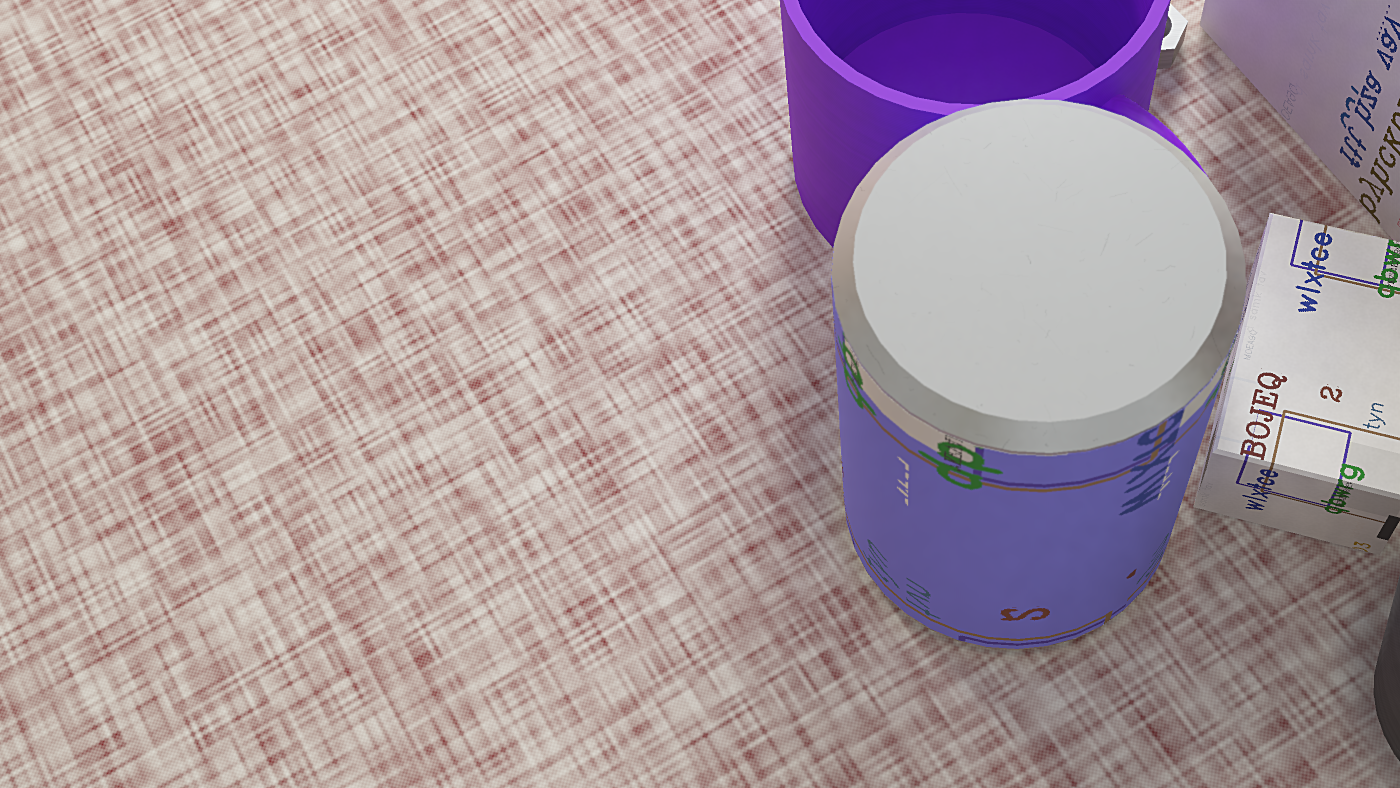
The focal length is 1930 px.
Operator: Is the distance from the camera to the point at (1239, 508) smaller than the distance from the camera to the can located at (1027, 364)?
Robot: no
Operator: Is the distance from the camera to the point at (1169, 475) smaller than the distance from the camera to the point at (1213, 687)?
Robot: yes
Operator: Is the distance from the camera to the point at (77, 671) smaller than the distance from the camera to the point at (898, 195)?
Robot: no
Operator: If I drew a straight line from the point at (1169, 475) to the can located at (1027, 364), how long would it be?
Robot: 1.8 in
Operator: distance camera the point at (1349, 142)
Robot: 18.1 in
